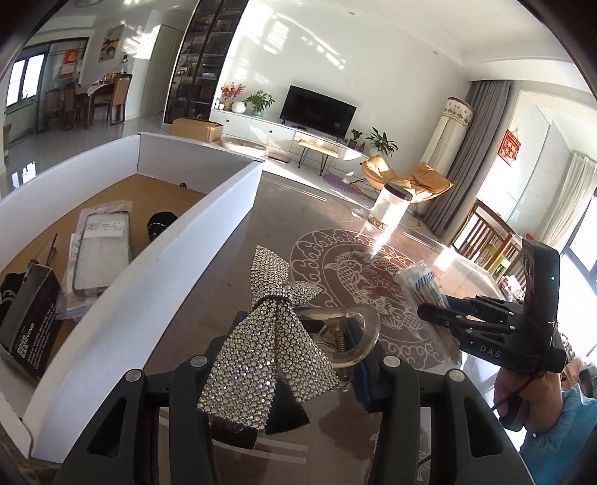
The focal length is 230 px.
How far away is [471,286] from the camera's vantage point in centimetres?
53.8

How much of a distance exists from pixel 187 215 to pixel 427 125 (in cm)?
331.9

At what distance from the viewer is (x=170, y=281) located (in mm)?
182

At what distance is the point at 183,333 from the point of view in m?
0.21

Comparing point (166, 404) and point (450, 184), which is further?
point (450, 184)

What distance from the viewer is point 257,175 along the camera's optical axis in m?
0.38

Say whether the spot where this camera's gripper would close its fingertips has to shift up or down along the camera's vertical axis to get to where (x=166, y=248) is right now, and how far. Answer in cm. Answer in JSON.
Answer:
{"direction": "up", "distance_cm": 4.3}

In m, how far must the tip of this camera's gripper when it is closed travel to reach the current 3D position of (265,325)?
0.04

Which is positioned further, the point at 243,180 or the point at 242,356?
the point at 243,180

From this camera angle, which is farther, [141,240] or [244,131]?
[244,131]

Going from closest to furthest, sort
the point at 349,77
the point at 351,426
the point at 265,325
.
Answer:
the point at 265,325 < the point at 351,426 < the point at 349,77

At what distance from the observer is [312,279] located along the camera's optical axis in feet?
1.13

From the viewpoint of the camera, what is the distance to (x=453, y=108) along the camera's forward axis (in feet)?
5.94

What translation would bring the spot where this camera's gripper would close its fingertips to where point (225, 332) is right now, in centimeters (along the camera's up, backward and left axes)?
(-4.5, -10.2, 7.2)

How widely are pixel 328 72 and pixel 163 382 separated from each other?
3270mm

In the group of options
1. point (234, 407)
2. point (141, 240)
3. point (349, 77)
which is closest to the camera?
point (234, 407)

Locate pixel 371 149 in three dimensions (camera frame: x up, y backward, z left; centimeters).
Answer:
(143.0, -264.5, -104.0)

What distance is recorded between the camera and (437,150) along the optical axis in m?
2.21

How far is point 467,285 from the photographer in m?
0.53

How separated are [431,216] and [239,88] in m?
3.04

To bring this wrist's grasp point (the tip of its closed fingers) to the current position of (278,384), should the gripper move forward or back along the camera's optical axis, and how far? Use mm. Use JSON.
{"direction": "back", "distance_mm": 55}

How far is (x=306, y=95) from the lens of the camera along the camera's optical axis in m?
2.37

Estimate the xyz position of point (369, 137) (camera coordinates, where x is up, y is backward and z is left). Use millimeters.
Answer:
(1585, -2581, -1006)

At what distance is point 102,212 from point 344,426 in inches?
16.49

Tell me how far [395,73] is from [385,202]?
288.6cm

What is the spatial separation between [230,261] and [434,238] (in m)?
2.72

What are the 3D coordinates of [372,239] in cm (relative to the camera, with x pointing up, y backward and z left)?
(4.5, -52.0, -18.9)
